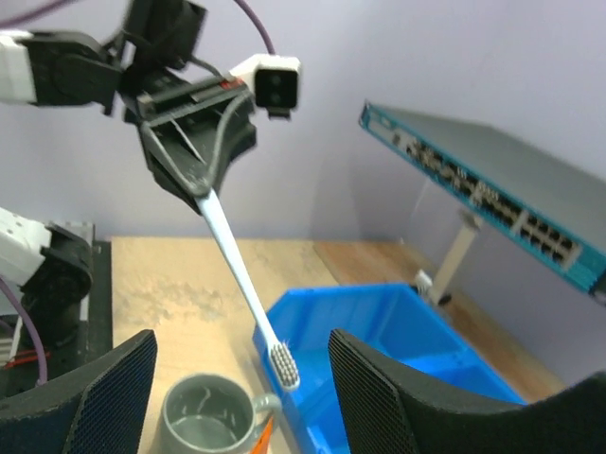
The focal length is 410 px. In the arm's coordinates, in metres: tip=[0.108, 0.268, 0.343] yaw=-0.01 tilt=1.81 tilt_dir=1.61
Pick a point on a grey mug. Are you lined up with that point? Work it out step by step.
Grey mug: pixel (210, 425)
Where the gripper would land if lowered vertically: below the picture
Offset right in the picture: about 0.024 m
Offset up in the picture: about 0.196 m
Picture right, in the arm's axes = (cos(yaw), sin(yaw)) = (cos(-0.01), sin(-0.01)) = (1.000, -0.010)
Picture up, in the arm's axes = (-sin(yaw), cos(yaw)) = (0.010, 1.000)
Move = offset right * picture right + offset up * picture up = 0.024 * (1.000, -0.010) + 0.196 * (0.010, 1.000) = (0.026, 0.196) m
Goal = tip + move = (0.108, 0.268) + (0.026, 0.196) = (0.134, 0.464) m
Length of the move = sqrt(0.026^2 + 0.196^2) = 0.198 m
Lined up (within 0.02 m)? 0.198 >= 0.02, so no
